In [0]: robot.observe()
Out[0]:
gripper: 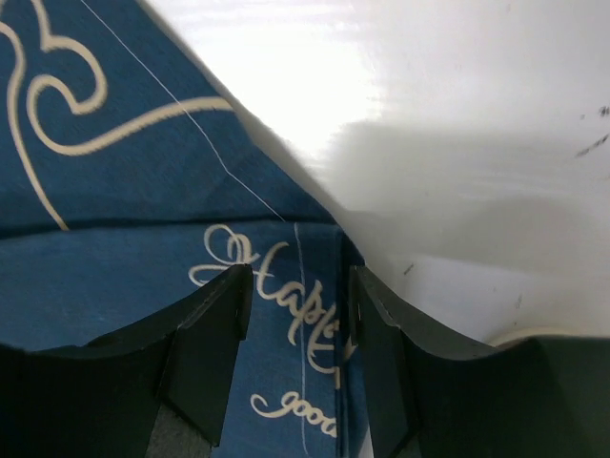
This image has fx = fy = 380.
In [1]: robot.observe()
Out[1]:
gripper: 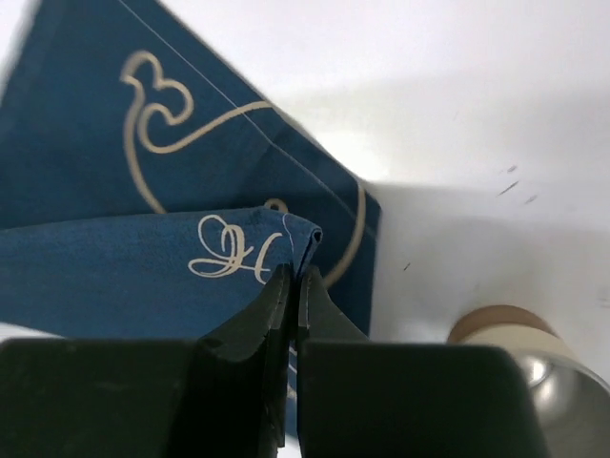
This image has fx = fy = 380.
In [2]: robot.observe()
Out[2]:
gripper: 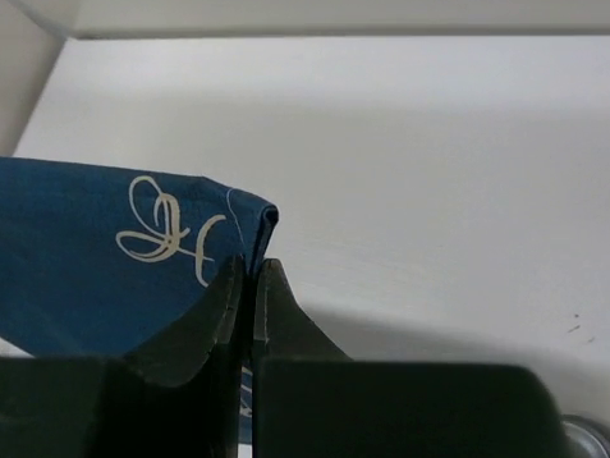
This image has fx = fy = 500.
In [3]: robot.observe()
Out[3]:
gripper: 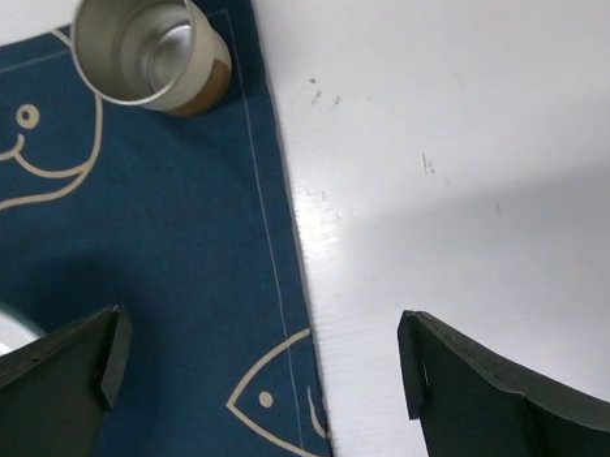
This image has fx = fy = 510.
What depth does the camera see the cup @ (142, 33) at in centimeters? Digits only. 34.4
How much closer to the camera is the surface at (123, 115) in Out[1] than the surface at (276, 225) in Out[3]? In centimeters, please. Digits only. 6.2
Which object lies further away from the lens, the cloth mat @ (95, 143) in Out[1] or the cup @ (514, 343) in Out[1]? cloth mat
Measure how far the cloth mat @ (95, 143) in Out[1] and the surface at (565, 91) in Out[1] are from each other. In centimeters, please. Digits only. 34.1
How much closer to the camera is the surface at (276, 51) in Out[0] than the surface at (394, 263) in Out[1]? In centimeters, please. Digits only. 11.6
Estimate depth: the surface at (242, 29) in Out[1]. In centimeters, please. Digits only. 26.8
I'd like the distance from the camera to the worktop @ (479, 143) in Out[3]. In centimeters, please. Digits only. 33.5
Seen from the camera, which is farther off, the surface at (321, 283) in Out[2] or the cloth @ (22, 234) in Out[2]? surface at (321, 283) in Out[2]
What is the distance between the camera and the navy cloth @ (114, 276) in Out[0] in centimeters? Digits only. 19.0
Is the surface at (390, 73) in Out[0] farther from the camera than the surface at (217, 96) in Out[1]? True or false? False
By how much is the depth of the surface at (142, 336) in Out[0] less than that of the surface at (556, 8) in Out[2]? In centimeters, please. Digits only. 41.3
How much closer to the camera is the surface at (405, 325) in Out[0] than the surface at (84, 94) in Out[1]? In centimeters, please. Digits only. 21.9
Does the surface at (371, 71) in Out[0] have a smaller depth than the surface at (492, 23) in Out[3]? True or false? True
